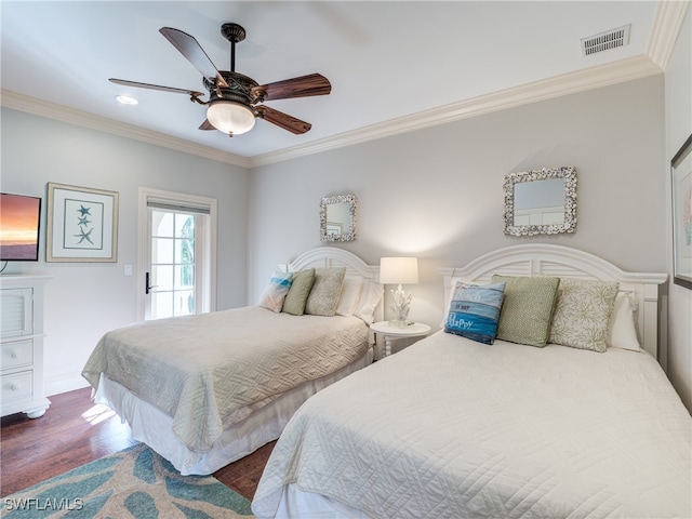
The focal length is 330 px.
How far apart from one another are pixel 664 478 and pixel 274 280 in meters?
3.13

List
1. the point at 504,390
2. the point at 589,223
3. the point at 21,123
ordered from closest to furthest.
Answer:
the point at 504,390, the point at 589,223, the point at 21,123

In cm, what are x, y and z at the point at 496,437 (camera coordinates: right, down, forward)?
(46, 54, 101)

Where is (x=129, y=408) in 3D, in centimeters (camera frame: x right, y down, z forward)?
(-152, 104, 234)

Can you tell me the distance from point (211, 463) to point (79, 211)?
2745mm

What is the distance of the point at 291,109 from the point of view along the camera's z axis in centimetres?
305

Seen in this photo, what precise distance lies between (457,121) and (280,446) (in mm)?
2945

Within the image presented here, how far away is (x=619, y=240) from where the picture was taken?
238 cm

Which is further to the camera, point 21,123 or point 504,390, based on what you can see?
point 21,123

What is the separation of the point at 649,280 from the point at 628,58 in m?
1.50

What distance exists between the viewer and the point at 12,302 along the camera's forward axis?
2.61m

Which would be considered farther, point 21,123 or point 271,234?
point 271,234

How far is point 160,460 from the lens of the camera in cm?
212

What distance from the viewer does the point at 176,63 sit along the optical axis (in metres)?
2.36

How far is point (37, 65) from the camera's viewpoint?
7.94 feet

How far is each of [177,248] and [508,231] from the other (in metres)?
3.68

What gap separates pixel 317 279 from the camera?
339cm

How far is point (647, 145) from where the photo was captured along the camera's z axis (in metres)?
2.29

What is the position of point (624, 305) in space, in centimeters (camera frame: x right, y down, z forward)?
(180, 30, 216)

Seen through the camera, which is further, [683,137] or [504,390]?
[683,137]

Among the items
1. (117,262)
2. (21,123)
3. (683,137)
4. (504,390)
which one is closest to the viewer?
(504,390)

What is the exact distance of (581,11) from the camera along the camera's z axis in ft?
6.07

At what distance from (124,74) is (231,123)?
1.23 metres
